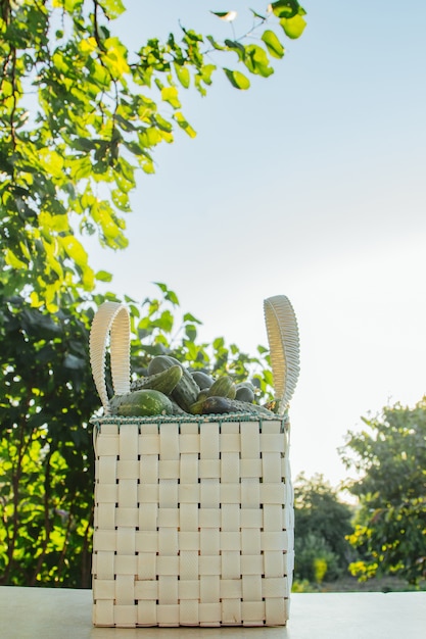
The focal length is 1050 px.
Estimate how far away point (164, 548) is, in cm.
141.9
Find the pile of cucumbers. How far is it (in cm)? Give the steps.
Pixel: (185, 392)
Edge pixels: (113, 396), (273, 412)
Size in the image = sqrt((273 - 113)^2 + (412 - 396)^2) = 161 px
Physical size: about 23.9 cm
Depth = focal length * physical size / size in the image = 1050 * 23.9 / 161 = 155.9 cm
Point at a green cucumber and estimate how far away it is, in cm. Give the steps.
Pixel: (227, 406)
Edge pixels: (191, 405), (274, 413)
Size in the image = sqrt((274 - 191)^2 + (413 - 405)^2) = 83 px
Physical size: about 11.8 cm
Depth = focal length * physical size / size in the image = 1050 * 11.8 / 83 = 149.3 cm
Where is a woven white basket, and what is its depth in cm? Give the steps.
Pixel: (188, 509)
Edge pixels: (108, 304), (231, 623)
Size in the image = sqrt((231 - 108)^2 + (623 - 304)^2) = 342 px
Physical size: about 46.4 cm
Depth = focal length * physical size / size in the image = 1050 * 46.4 / 342 = 142.5 cm
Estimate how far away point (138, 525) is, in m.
1.429
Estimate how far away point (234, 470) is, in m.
1.431
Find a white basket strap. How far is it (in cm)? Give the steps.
Pixel: (282, 347)
Edge pixels: (278, 295), (283, 411)
Size in the image = sqrt((283 - 278)^2 + (411 - 295)^2) = 116 px
Physical size: about 16.8 cm
Depth = focal length * physical size / size in the image = 1050 * 16.8 / 116 = 152.1 cm
